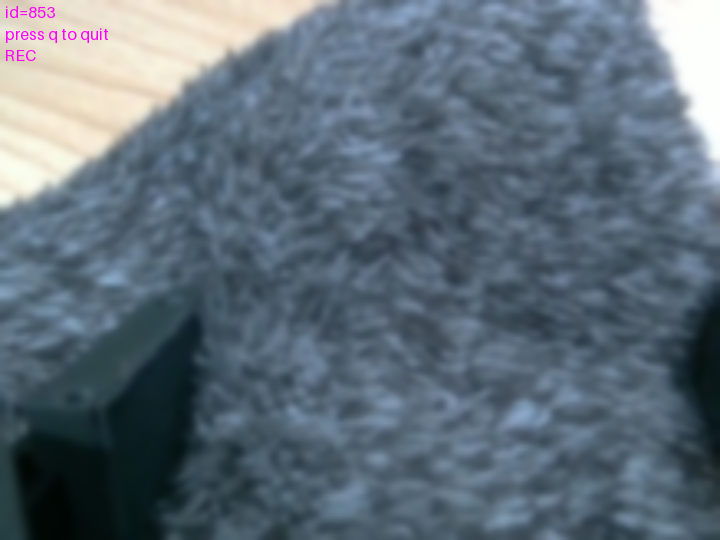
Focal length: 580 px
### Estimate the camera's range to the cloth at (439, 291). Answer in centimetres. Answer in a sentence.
That's 8.3 cm.

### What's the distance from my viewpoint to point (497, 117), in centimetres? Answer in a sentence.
The camera is 8.8 cm from point (497, 117).

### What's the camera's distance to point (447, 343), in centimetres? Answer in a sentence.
It's 8.0 cm away.

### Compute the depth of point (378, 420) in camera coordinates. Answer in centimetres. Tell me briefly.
7.3 cm from the camera.

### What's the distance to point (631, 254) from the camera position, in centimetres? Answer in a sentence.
The depth is 8.1 cm.

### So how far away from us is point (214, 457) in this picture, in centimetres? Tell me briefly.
Around 7.4 cm.

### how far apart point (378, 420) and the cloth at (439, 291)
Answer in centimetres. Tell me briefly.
Best guess: 2.1 cm.

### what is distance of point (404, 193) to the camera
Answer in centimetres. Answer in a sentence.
Point (404, 193) sits about 8.6 cm away.

